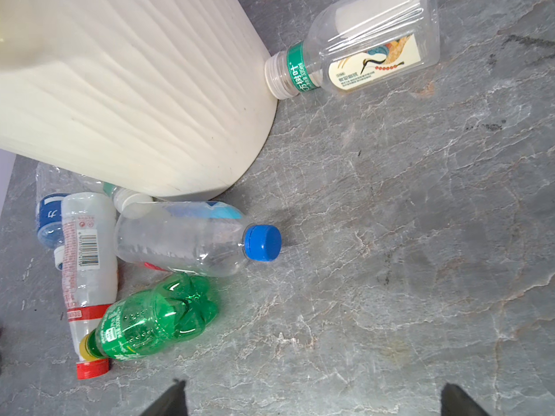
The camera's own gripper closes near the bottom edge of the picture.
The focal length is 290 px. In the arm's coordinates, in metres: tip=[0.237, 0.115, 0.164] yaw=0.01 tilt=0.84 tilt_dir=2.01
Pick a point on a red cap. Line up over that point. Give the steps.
Red cap: at (88, 369)
Where the gripper would land: (394, 355)
Offset right in the picture ≈ -0.339 m
Offset up in the picture ≈ -0.023 m
Picture right, in the arm's axes = (cos(yaw), sin(yaw)) = (cos(0.01), sin(0.01)) = (1.000, 0.010)
Picture up, in the arm's axes = (-sin(yaw), cos(yaw)) = (-0.010, 1.000)
Move = offset right * picture right + offset up * picture up = -0.339 * (1.000, 0.010) + (-0.023) * (-0.010, 1.000) = (-0.339, -0.026) m
Target = tip + move = (0.237, 0.115) + (-0.339, -0.026) = (-0.102, 0.089) m
Length of the move = sqrt((-0.339)^2 + (-0.026)^2) = 0.340 m
Lined up to begin with (within 0.02 m)? 0.340 >= 0.02, so no
